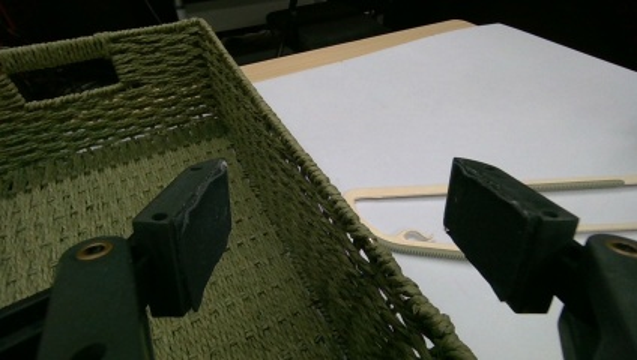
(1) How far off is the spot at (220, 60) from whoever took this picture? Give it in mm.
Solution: 282 mm
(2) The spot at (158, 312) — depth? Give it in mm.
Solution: 76 mm
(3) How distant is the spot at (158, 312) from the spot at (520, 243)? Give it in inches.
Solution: 3.4 in
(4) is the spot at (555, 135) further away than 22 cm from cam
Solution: yes
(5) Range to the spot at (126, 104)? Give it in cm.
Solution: 33.5 cm
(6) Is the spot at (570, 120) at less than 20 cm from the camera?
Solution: no
